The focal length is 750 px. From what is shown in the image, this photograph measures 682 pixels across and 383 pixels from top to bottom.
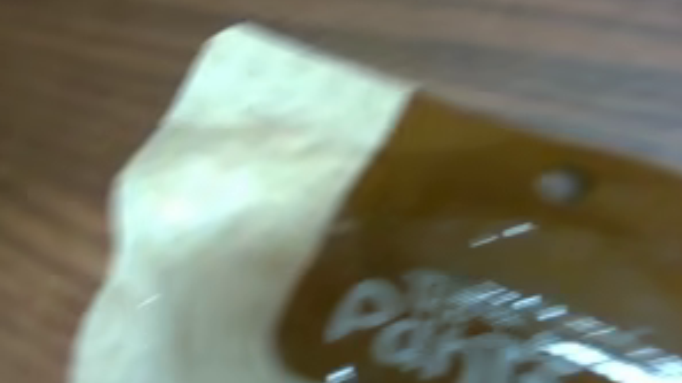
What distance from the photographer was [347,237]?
5.48 inches

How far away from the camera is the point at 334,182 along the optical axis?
149 mm

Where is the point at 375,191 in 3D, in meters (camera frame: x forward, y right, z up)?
(0.145, 0.006, 0.000)

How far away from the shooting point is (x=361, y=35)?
0.161 metres

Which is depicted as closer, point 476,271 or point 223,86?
point 476,271

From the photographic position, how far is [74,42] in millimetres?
170

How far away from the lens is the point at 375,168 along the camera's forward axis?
0.488ft

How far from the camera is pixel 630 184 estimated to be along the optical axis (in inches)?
5.74

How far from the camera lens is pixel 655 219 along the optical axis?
14.3cm

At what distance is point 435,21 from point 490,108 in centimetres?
2.2

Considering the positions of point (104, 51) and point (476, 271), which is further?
point (104, 51)

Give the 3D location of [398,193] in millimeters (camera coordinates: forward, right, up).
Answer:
(144, 10, -1)

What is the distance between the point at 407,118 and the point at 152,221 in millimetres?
56

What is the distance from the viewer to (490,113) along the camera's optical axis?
15.4 centimetres

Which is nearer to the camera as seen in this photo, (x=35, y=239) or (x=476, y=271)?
(x=476, y=271)

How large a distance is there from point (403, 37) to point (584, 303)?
6.5 centimetres

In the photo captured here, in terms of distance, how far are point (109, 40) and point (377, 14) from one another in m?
0.061

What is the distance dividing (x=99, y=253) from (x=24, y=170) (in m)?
0.028

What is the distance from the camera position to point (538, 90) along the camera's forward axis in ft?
0.506

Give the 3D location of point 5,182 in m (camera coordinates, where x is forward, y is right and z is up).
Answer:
(0.165, -0.078, 0.002)

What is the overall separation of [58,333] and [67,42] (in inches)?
2.67
